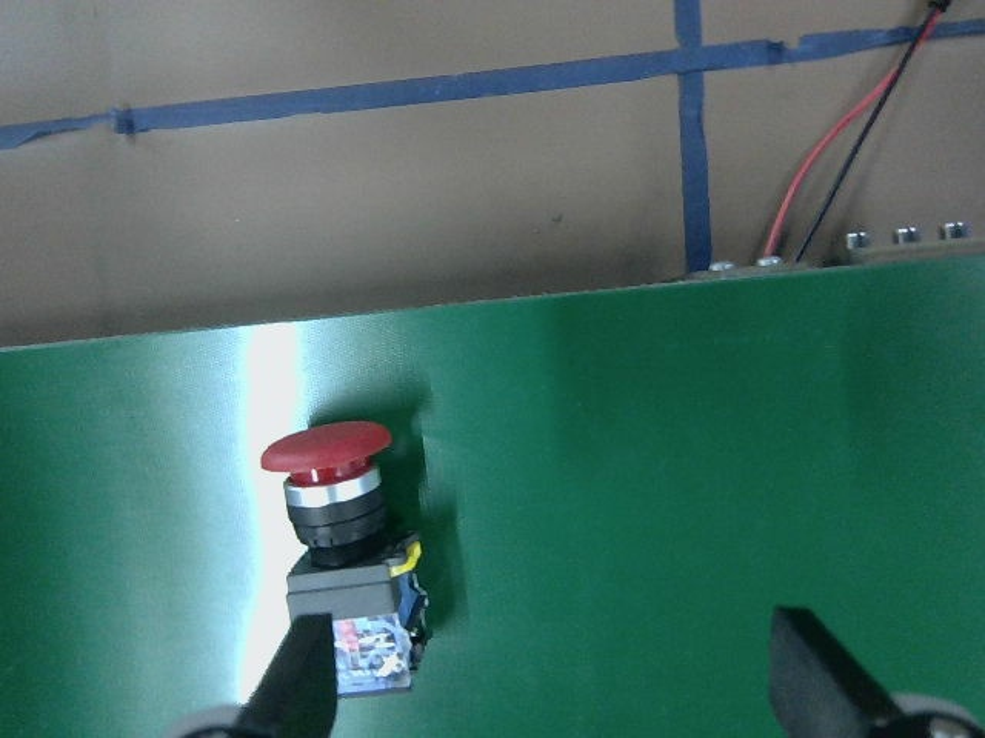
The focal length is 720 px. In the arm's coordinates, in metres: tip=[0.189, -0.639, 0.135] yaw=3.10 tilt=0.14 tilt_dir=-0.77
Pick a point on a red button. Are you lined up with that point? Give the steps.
Red button: pixel (323, 454)
Going straight down, the gripper lands at: (556, 541)
Offset right in the picture ≈ -0.067 m
Offset up in the picture ≈ 0.032 m
Picture right, in the arm's axes = (cos(yaw), sin(yaw)) = (cos(3.10), sin(3.10)) = (-0.999, 0.042)
Picture up, in the arm's axes = (-sin(yaw), cos(yaw)) = (-0.042, -0.999)
Move = offset right · picture right + offset up · picture up = -0.067 · (-0.999, 0.042) + 0.032 · (-0.042, -0.999) = (0.066, -0.035) m
New position = tip + move = (0.189, -0.639) + (0.066, -0.035) = (0.255, -0.674) m
Distance to move = √(0.066² + (-0.035)²) = 0.075 m
Lined up (within 0.02 m)? 0.075 ≥ 0.02, so no
